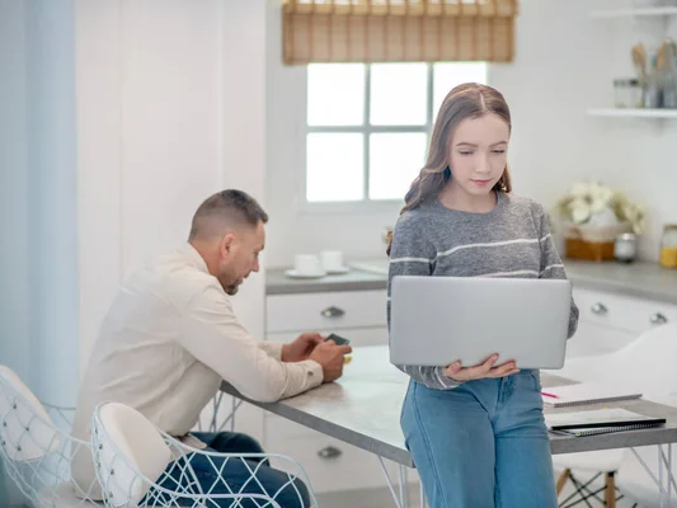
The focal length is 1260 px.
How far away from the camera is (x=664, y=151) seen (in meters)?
5.40

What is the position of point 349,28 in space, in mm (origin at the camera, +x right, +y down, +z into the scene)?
(47, -921, 5137)

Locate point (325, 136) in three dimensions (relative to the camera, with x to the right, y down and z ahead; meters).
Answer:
(-0.05, -0.50, 5.31)

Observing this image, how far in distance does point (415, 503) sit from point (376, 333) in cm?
68

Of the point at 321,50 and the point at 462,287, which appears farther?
the point at 321,50

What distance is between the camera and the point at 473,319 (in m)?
2.42

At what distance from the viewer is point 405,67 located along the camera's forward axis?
17.7 ft

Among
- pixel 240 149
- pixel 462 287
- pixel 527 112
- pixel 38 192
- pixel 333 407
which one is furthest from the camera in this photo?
pixel 527 112

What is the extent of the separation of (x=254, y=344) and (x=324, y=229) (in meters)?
2.17

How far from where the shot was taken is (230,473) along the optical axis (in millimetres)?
3070

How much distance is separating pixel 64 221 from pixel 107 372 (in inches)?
41.1

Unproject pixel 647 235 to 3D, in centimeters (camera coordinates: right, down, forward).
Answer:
(135, -8, 551)

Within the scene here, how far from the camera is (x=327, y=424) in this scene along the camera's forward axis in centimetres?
290

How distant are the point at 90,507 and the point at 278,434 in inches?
65.0

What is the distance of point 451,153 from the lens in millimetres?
2561

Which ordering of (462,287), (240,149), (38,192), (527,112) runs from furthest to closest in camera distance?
1. (527,112)
2. (240,149)
3. (38,192)
4. (462,287)

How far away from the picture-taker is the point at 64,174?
4.17 meters

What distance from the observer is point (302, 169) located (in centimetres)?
526

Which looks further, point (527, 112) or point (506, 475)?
point (527, 112)

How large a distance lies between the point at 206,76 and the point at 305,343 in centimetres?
133

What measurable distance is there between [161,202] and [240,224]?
3.56ft

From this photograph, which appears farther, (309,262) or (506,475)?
(309,262)

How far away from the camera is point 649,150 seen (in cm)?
548
